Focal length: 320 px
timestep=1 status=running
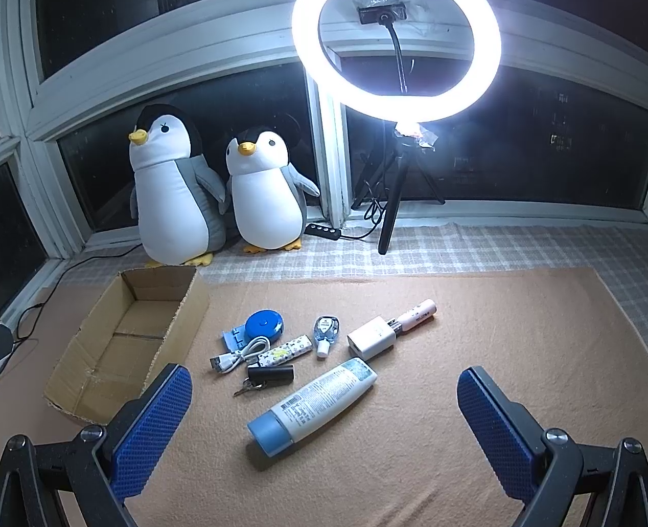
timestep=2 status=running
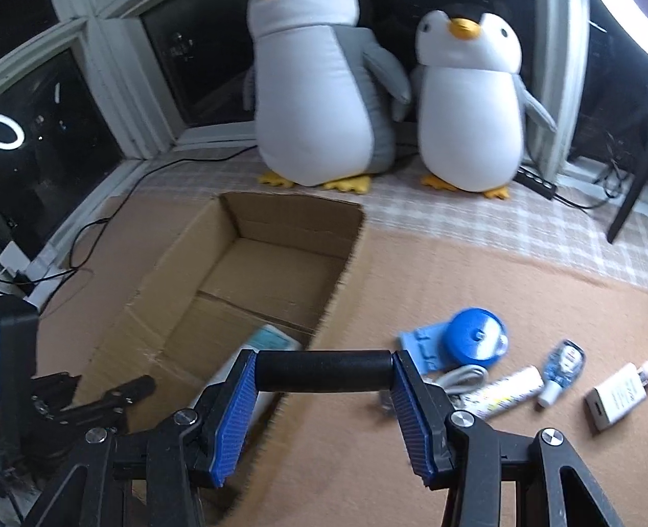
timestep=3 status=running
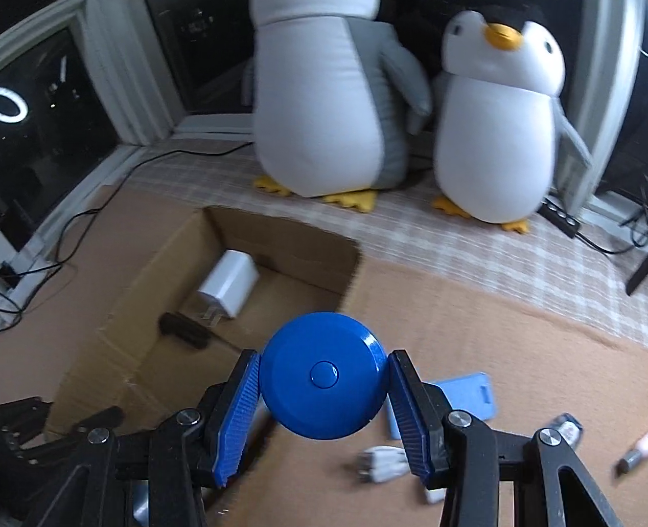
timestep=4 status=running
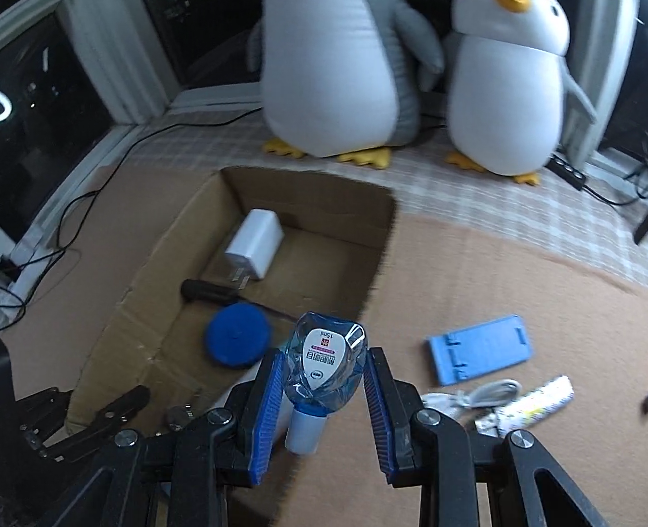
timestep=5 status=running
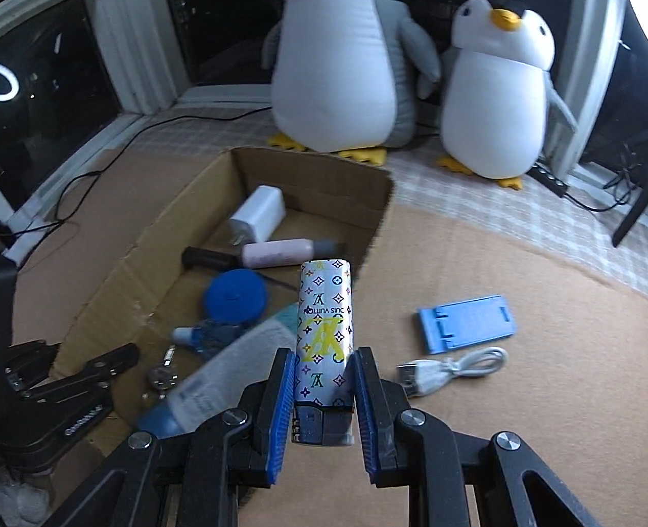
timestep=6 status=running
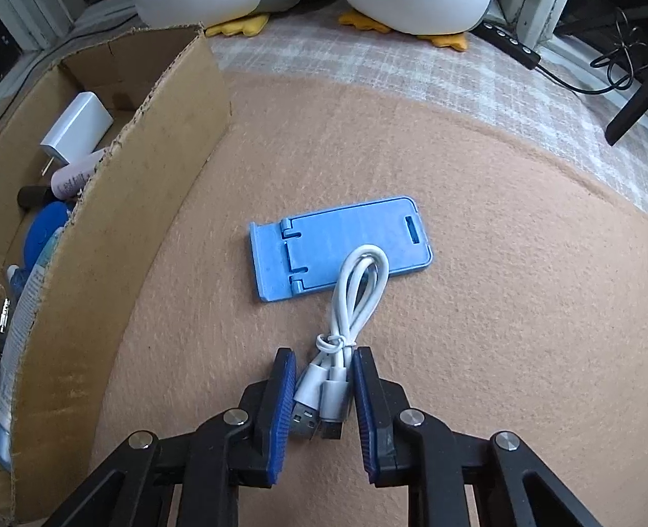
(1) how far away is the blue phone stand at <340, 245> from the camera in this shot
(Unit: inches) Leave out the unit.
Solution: 5.4
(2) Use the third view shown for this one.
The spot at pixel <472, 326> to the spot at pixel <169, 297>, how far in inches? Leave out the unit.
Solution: 10.4
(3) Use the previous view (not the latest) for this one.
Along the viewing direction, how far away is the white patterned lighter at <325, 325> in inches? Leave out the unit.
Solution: 4.8
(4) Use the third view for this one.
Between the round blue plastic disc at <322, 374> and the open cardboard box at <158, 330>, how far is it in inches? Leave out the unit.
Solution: 8.4
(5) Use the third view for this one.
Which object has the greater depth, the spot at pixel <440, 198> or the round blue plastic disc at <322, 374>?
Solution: spot at pixel <440, 198>
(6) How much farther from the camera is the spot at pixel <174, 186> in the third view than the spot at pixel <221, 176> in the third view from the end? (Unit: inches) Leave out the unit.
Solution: 6.3
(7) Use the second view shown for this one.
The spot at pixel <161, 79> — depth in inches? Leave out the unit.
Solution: 19.5
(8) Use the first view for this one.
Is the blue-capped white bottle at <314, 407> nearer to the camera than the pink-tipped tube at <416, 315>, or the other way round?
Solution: blue-capped white bottle
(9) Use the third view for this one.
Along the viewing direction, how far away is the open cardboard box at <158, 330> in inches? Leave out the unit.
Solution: 10.2
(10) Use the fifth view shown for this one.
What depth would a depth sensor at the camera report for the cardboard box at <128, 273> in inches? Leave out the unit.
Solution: 8.4
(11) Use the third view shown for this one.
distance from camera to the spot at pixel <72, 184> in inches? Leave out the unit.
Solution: 18.2
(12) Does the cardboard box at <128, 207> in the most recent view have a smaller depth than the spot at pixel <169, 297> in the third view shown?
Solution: Yes
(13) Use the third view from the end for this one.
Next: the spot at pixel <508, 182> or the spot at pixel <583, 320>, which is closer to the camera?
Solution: spot at pixel <583, 320>
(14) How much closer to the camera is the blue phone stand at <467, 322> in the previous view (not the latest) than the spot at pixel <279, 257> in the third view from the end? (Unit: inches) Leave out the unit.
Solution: 1.9
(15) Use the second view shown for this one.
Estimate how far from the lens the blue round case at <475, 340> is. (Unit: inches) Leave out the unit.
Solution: 8.2
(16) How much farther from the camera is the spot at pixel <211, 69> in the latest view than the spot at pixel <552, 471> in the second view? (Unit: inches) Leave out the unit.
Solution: 3.0
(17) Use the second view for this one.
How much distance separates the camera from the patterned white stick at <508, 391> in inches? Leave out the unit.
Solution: 7.2
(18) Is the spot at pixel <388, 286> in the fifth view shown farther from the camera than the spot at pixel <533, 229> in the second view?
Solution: No
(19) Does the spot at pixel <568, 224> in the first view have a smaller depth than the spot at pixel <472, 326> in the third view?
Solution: No
